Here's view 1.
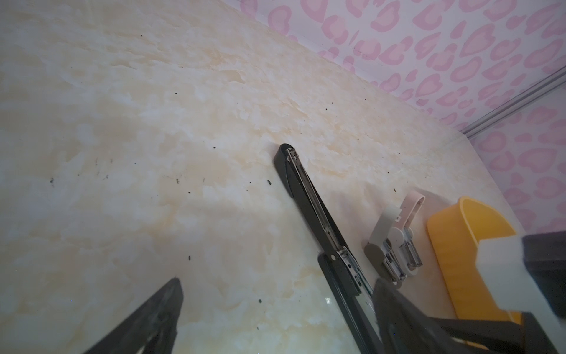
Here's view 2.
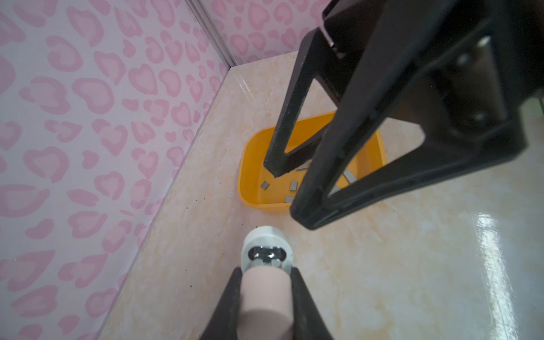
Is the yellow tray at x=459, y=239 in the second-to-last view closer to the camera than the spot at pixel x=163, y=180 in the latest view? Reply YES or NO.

YES

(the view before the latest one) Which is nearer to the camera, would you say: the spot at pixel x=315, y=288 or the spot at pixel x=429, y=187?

The spot at pixel x=315, y=288

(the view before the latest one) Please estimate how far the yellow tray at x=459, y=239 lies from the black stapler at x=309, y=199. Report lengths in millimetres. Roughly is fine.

Approximately 253 mm

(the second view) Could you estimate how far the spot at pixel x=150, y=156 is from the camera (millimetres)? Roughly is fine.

Approximately 530 mm

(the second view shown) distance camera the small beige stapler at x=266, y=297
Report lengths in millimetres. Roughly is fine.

Approximately 68 mm

